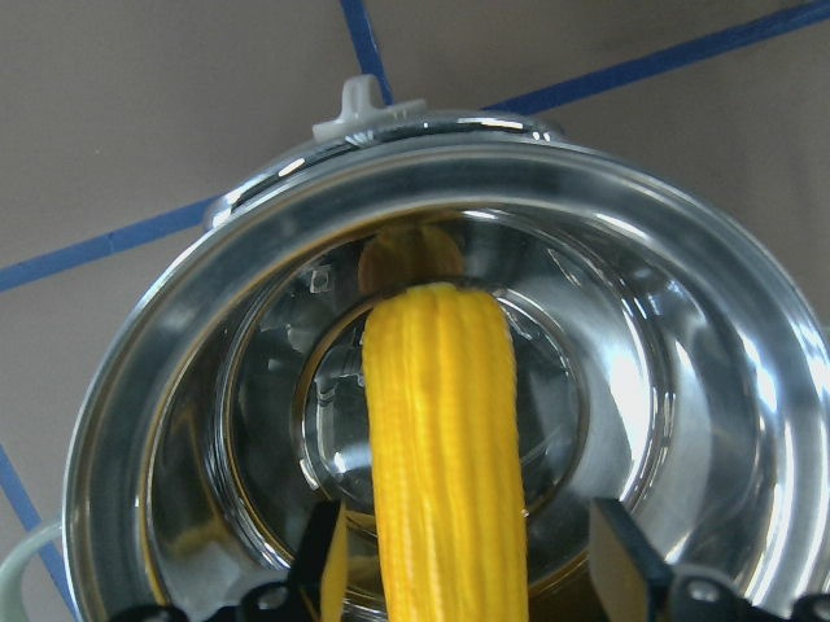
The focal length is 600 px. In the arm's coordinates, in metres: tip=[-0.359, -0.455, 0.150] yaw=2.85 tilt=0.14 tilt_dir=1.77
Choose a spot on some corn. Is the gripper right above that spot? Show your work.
Corn: at (438, 363)
Going straight down, the gripper lands at: (446, 450)
Gap right in the picture ≈ -0.002 m
Gap up in the picture ≈ 0.030 m
Picture right, in the arm's axes = (cos(yaw), sin(yaw)) = (cos(2.85), sin(2.85)) = (-0.958, 0.287)
Picture up, in the arm's axes = (-sin(yaw), cos(yaw)) = (-0.287, -0.958)
Move = gap right × picture right + gap up × picture up = -0.002 × (-0.958, 0.287) + 0.030 × (-0.287, -0.958) = (-0.007, -0.029) m
Target = tip + move = (-0.359, -0.455) + (-0.007, -0.029) = (-0.366, -0.484) m
Length of the move = √((-0.007)² + (-0.029)²) = 0.030 m
Lined up (within 0.02 m)? 0.030 ≥ 0.02, so no
